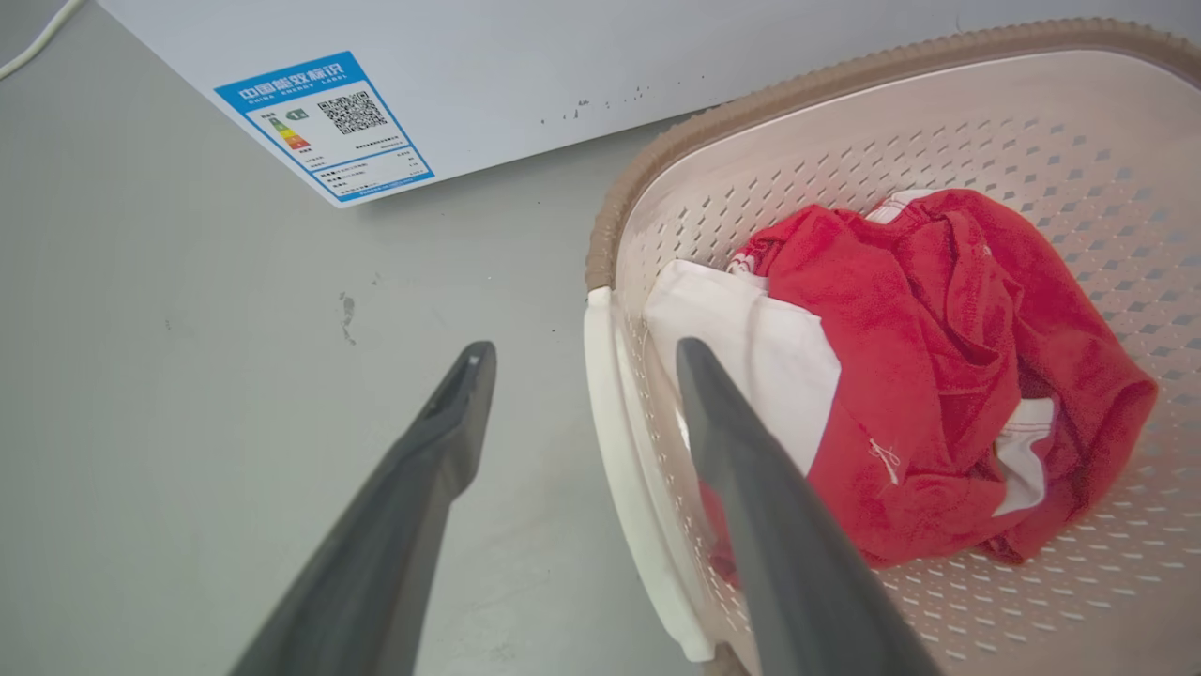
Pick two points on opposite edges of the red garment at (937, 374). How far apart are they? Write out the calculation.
True size: about 21.6 cm
Opposite edges: (810, 205), (1056, 532)
Size in pixels = sqrt((1056 - 810)^2 + (532 - 205)^2) = 409 px
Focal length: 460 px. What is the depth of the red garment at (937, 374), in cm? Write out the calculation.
Distance = focal length * true size / size in pixels = 460 * 21.6 / 409 = 24.3 cm
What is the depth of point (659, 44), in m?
0.280
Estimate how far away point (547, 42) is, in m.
0.259
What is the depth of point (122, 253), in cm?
40.1
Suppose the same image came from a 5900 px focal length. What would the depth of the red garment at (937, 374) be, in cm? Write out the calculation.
Distance = focal length * true size / size in pixels = 5900 * 21.6 / 409 = 311.6 cm
